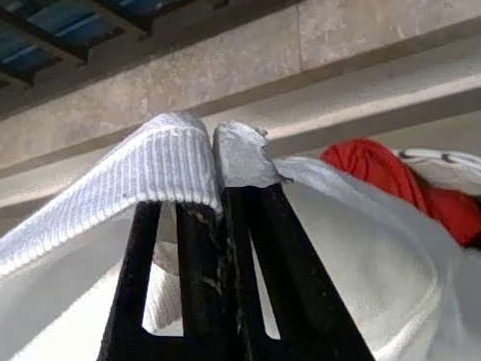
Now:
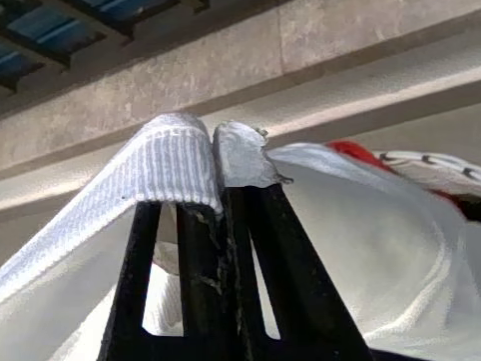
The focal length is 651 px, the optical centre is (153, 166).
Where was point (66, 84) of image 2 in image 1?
[82, 79]
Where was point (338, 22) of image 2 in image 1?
[358, 20]
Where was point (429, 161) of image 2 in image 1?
[449, 159]
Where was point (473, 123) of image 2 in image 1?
out of view
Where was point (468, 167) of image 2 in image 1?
out of view
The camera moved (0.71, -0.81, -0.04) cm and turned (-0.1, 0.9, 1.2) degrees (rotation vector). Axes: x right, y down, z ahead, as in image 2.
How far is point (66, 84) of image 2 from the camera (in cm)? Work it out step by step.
Match in image 1: (82, 79)
Lens distortion: small
Without the rotation = (82, 79) rotated by (0.1, -0.9, -1.2) degrees = (70, 79)
Parallax in y = 79 − 84 = -5 px, too small to triangulate
Estimated depth ≈ 103.8 cm
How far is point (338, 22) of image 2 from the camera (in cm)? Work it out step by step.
Match in image 1: (358, 20)
Lens distortion: small
Without the rotation = (358, 20) rotated by (0.1, -0.9, -1.2) degrees = (344, 15)
Parallax in y = 15 − 22 = -7 px, too small to triangulate
Estimated depth ≈ 74.2 cm
